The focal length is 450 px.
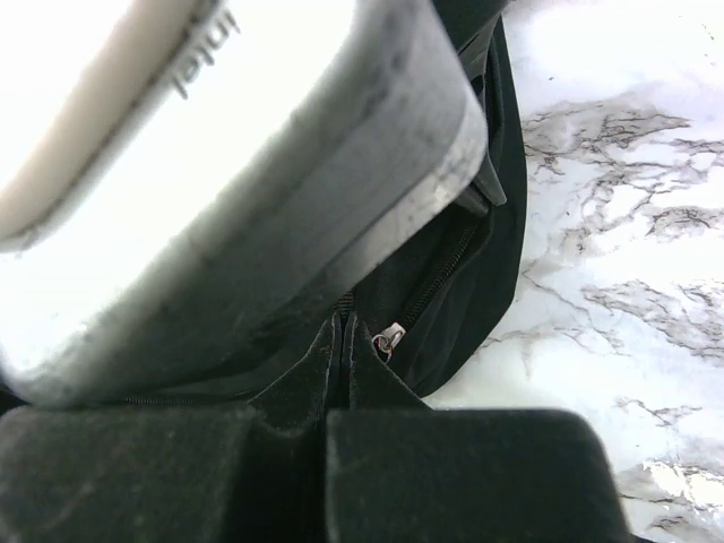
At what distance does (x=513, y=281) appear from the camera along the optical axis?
240 mm

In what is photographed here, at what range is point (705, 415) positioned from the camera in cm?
20.7

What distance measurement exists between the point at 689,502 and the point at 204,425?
0.257 meters

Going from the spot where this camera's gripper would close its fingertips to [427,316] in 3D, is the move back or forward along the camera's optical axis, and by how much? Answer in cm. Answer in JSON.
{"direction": "forward", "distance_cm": 4.2}

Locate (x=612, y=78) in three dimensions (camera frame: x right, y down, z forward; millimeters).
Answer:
(136, -108, 242)

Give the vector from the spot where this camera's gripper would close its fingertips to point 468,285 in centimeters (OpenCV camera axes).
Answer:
(5.8, -1.4, 7.2)

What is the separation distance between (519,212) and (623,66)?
0.101m

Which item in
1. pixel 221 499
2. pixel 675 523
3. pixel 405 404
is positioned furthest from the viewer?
pixel 675 523

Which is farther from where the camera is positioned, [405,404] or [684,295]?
[684,295]

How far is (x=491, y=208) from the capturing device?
187 mm

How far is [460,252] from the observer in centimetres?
19.0

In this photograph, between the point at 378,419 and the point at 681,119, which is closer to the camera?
the point at 378,419

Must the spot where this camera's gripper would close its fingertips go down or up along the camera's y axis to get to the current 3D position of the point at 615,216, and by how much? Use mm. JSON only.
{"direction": "up", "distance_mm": 50}

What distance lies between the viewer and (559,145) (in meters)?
0.250

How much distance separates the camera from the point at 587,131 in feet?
0.801

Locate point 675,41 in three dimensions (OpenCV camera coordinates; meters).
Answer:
(0.164, -0.123, 0.231)

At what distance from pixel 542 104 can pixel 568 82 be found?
0.018 metres

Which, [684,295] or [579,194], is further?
[579,194]

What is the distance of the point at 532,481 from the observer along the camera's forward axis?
0.102 ft

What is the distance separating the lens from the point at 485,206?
182mm

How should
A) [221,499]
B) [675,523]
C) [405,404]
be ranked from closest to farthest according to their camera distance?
[221,499]
[405,404]
[675,523]

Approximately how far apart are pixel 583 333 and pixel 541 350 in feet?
0.076

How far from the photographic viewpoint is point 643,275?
22.5cm

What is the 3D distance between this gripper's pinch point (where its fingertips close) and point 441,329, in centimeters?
7.8

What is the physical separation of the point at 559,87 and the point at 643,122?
0.049 m

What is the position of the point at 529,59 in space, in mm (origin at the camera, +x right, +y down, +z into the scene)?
(98, -128, 262)

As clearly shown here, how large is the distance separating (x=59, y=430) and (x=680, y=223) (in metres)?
0.264
